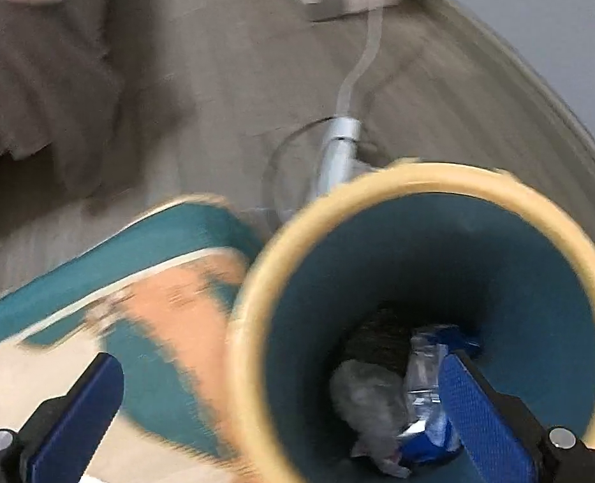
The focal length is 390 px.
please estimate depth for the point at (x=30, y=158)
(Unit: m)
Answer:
0.784 m.
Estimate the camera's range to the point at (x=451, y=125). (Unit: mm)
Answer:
612 mm.
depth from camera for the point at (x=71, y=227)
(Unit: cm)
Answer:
65.2 cm.
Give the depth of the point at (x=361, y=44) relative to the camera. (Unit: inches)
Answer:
29.6 in.
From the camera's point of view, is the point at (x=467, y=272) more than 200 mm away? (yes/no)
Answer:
Yes.
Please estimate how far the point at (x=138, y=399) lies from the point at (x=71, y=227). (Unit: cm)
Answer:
53.0 cm.
